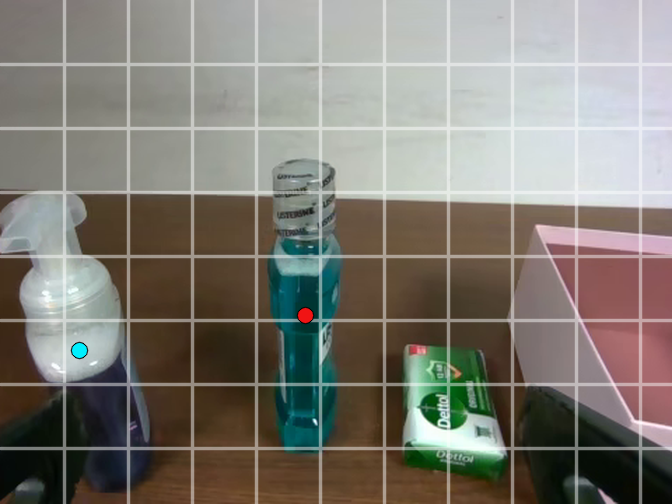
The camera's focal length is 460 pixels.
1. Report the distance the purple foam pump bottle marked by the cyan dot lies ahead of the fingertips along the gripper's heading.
approx. 0.100 metres
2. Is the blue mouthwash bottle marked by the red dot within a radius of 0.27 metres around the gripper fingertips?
yes
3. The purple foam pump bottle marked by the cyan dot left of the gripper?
yes
